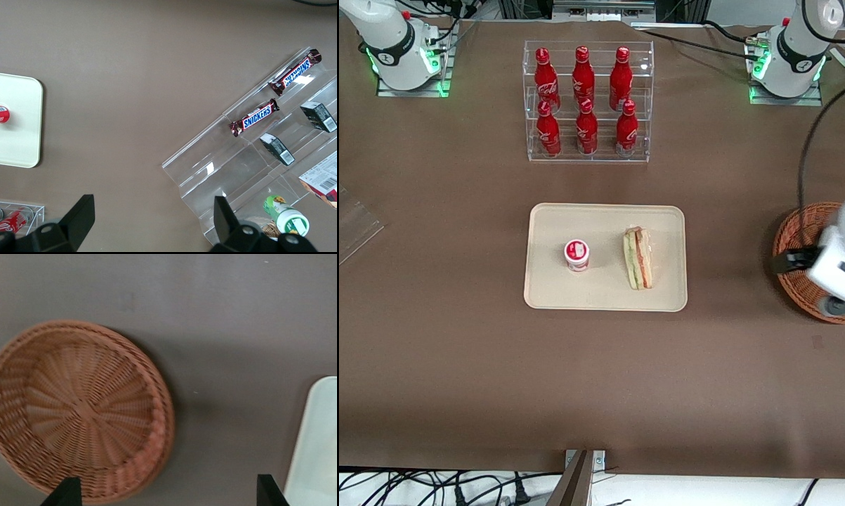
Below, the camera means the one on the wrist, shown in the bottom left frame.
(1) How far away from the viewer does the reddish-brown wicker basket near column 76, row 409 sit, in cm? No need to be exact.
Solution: 50 cm, roughly.
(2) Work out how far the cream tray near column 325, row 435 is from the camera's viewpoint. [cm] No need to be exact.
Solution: About 46 cm.
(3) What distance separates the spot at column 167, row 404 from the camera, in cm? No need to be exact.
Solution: The camera is 43 cm from the spot at column 167, row 404.
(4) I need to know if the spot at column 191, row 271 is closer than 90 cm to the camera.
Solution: Yep.
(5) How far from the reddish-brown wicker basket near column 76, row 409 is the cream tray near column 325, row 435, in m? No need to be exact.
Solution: Just about 0.40 m.
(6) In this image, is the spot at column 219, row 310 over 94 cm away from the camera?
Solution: Nope.
